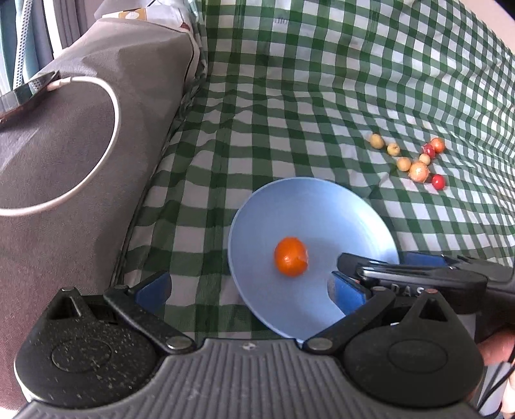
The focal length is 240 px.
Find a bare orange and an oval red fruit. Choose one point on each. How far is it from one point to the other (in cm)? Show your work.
Bare orange: at (290, 255), depth: about 21.4 cm
Oval red fruit: at (438, 180), depth: about 33.8 cm
Gap across the image: about 32.5 cm
Depth gap = 33.8 - 21.4 = 12.4 cm
Straight-line distance = sqrt(gap across the image^2 + depth gap^2) = sqrt(32.5^2 + 12.4^2) = 34.8 cm
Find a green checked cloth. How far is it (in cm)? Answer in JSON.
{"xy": [299, 86], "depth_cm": 45.3}
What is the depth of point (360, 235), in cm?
26.8
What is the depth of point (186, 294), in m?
0.21
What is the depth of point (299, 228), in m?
0.26
